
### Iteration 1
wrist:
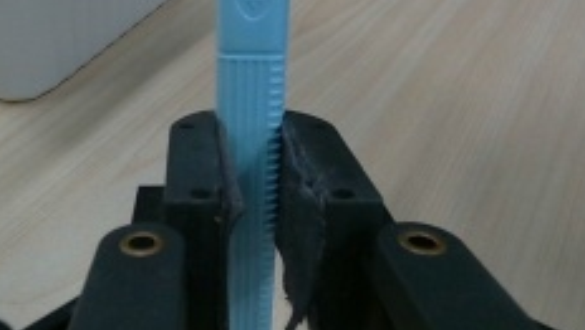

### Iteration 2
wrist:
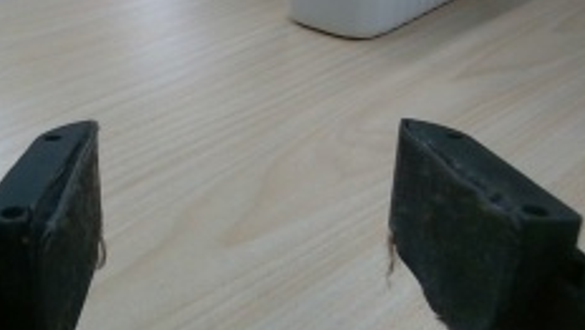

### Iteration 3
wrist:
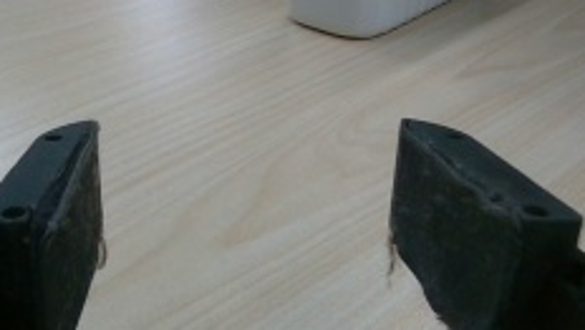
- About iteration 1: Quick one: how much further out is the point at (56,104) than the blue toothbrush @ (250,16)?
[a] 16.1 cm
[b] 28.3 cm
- [a]
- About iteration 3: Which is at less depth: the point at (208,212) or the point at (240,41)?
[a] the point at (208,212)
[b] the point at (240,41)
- [a]
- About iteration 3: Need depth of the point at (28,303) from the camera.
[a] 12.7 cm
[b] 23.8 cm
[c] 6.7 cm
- [c]
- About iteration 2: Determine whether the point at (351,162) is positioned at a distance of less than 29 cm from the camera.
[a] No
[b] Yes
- [b]
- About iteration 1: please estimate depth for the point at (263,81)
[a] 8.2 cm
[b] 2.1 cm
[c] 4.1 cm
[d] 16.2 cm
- [a]
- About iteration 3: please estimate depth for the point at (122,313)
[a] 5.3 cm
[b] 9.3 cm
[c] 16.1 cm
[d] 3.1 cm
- [c]
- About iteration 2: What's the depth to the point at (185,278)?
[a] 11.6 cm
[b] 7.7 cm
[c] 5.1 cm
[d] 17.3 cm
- [d]
